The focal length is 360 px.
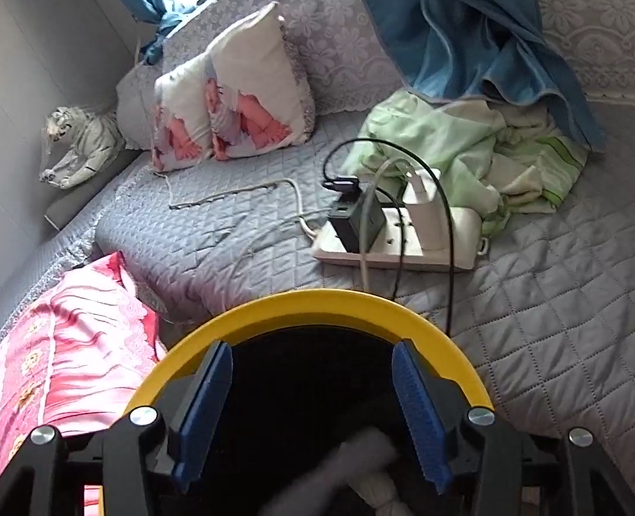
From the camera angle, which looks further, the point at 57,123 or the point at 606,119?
the point at 57,123

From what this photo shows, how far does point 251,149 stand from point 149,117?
1081mm

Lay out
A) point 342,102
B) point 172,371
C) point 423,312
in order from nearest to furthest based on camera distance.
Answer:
1. point 172,371
2. point 423,312
3. point 342,102

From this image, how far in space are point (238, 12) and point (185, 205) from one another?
0.65 meters

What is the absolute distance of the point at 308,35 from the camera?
31.19 inches

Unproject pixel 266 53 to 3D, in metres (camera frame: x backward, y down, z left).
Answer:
(-0.767, -0.496, 0.122)

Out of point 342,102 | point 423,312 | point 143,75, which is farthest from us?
point 143,75

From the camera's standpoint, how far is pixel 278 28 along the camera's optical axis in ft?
2.45

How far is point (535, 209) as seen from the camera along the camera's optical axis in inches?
13.83

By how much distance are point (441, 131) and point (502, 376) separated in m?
0.30

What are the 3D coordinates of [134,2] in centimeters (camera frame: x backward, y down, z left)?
(-127.3, -126.5, 90.6)

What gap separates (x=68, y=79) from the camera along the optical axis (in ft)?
5.81

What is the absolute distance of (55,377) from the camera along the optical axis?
0.33m

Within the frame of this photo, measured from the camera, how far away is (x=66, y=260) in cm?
124.5

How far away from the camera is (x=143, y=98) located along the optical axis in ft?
5.19

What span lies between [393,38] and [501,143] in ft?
1.05

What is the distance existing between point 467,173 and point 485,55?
245mm

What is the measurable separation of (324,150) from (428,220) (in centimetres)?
46.6

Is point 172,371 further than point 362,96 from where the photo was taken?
No

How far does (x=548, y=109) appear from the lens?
1.175 ft

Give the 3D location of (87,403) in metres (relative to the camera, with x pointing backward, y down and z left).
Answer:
(-0.296, 0.153, 0.239)

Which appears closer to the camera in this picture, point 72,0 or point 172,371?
point 172,371

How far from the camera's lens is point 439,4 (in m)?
0.46
